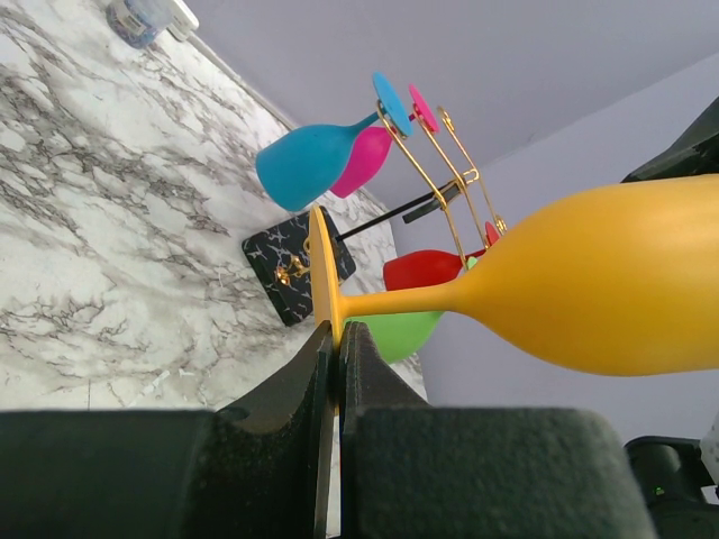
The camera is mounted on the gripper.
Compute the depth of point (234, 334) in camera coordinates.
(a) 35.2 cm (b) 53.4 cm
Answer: (b) 53.4 cm
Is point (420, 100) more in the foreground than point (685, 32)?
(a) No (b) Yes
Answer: (b) Yes
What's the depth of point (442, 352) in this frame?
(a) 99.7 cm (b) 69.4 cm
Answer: (a) 99.7 cm
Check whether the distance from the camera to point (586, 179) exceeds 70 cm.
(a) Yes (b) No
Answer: (a) Yes
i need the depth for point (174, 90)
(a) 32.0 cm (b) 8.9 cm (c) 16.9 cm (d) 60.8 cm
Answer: (d) 60.8 cm
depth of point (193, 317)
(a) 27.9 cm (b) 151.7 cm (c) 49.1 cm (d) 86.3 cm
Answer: (c) 49.1 cm
